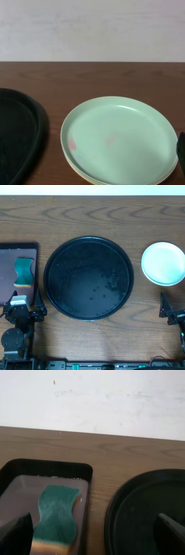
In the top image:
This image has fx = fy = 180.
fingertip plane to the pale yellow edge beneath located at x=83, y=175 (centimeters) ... 9.7
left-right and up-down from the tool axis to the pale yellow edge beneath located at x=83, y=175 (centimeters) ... right 0.0 and down 14.2
